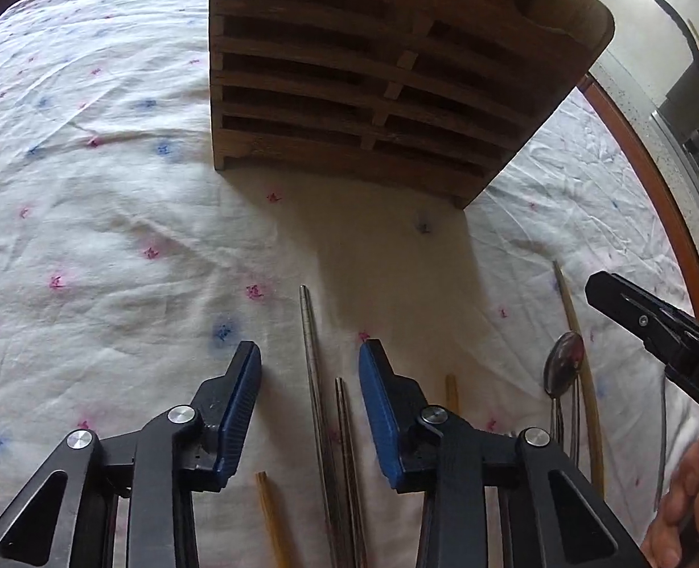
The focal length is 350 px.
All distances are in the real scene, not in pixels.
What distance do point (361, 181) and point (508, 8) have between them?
0.11m

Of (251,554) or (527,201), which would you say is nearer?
(251,554)

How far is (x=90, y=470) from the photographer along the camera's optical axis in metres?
0.05

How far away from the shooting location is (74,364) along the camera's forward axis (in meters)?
0.10

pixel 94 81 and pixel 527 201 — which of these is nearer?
pixel 94 81

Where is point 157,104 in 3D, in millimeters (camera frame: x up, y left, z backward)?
(102, 107, -160)

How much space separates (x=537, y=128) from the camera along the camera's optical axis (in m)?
0.14

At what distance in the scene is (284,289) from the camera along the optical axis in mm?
143

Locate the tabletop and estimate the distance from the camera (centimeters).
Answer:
[68,206], 12.3 centimeters

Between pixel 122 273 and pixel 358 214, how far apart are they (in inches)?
4.41

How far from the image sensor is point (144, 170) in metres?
0.14

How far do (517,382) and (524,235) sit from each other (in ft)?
0.31

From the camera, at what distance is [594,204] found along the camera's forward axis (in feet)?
0.84

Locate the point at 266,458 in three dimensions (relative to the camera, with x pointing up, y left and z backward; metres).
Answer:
(-0.065, 0.029, -0.115)

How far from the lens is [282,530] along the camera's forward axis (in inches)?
4.16

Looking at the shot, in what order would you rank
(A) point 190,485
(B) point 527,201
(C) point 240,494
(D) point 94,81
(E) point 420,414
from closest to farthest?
1. (A) point 190,485
2. (E) point 420,414
3. (C) point 240,494
4. (D) point 94,81
5. (B) point 527,201

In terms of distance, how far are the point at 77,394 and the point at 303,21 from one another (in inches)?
6.22

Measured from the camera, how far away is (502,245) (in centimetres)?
19.3

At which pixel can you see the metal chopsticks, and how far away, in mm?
[318, 389], 131 mm
